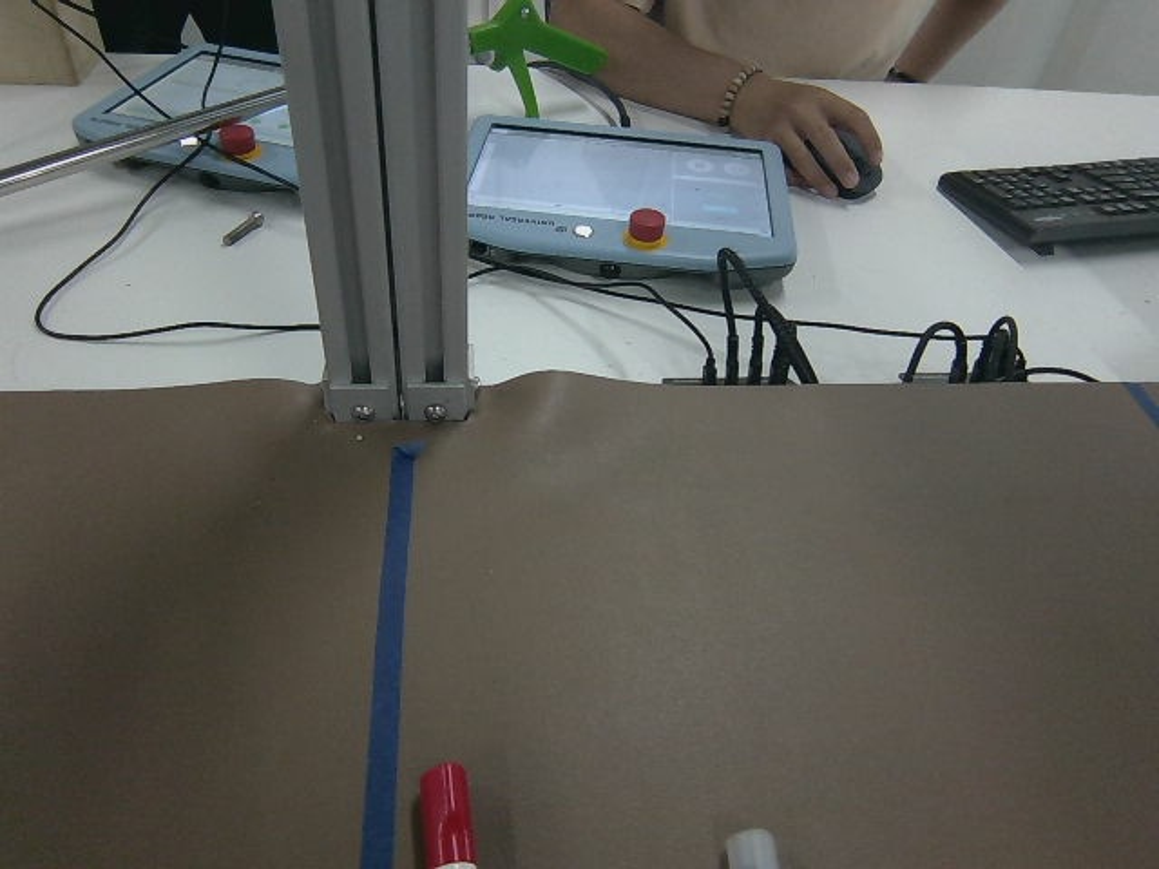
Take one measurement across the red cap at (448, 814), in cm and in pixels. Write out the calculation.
Real span ≈ 1.5 cm
Opposite edges: (422, 817), (469, 812)
Span in pixels = sqrt((469 - 422)^2 + (817 - 812)^2) = 47 px
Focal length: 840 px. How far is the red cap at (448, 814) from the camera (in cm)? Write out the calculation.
Distance from the camera = focal length * real span / span in pixels = 840 * 1.5 / 47 = 26.8 cm
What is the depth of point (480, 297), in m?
0.66
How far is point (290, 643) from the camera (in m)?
0.32
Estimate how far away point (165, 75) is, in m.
0.83
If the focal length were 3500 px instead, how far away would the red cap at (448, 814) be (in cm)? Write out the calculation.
Distance from the camera = focal length * real span / span in pixels = 3500 * 1.5 / 47 = 111.7 cm
